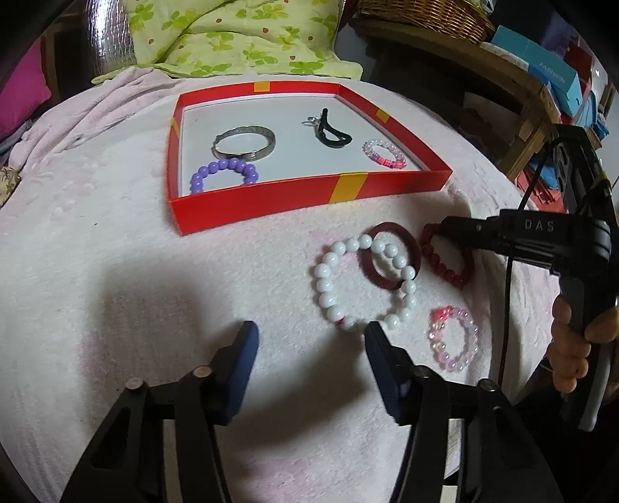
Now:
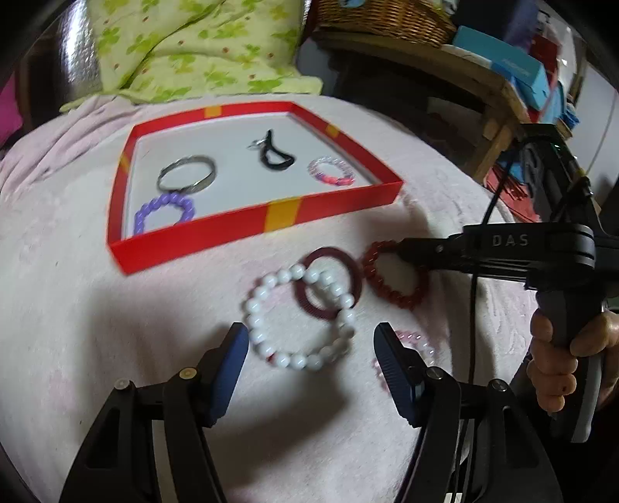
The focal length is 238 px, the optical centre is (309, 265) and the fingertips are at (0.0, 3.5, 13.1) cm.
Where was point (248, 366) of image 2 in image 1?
[316, 329]
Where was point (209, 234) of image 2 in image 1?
[275, 199]
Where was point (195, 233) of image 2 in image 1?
[261, 197]
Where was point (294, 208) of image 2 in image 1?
[360, 183]
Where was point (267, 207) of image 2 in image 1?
[337, 178]
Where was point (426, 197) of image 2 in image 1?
[467, 189]
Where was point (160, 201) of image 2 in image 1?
[219, 165]
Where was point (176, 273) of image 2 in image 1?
[239, 235]
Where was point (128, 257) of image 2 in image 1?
[186, 216]
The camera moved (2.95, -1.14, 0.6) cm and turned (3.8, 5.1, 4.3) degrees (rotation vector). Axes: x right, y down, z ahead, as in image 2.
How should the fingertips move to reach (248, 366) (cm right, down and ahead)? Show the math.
In image 1: (316, 329)
Lens distortion: too large to triangulate
Depth by eye ≈ 12.0 cm
Right of the camera ≈ -3.4 cm
Down from the camera ≈ 5.5 cm
Offset = (right, down, depth) − fingertips = (-3.4, 5.5, 12.0) − (0.0, 3.5, 13.1) = (-3.4, 2.0, -1.1) cm
Between the fingers? maybe
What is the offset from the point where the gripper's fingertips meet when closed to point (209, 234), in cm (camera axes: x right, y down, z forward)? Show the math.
In image 1: (275, 199)
Lens distortion: too large to triangulate
Depth by eye ≈ 14.9 cm
Right of the camera ≈ -6.7 cm
Down from the camera ≈ -2.1 cm
Offset = (right, down, depth) − fingertips = (-6.7, -2.1, 14.9) − (0.0, 3.5, 13.1) = (-6.7, -5.6, 1.8) cm
Between the fingers? no
